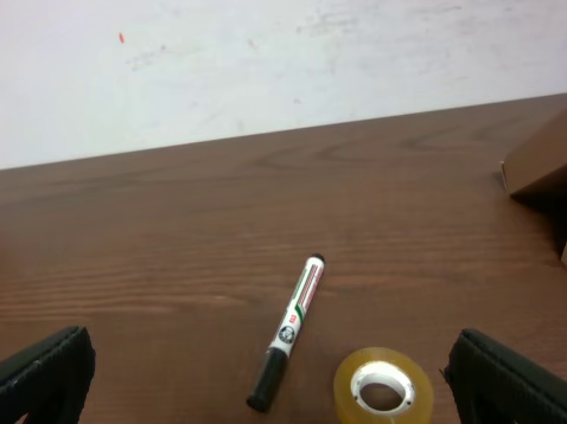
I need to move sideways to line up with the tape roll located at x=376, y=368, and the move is 6.7 cm to the right.
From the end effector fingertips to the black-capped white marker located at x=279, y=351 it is 17.4 cm.
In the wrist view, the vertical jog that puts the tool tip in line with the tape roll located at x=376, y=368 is 11.4 cm down.
